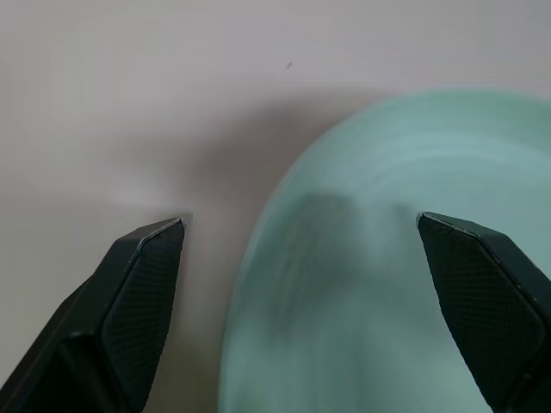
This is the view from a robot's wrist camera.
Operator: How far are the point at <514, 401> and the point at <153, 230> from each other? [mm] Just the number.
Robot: 82
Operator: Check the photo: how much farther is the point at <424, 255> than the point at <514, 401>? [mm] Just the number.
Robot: 48
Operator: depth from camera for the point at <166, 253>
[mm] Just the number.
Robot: 84
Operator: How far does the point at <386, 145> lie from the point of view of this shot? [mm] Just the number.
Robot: 124
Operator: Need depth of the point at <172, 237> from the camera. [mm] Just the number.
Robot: 87
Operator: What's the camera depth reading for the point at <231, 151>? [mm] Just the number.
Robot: 121
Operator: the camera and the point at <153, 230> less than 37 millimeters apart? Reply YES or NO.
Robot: NO.
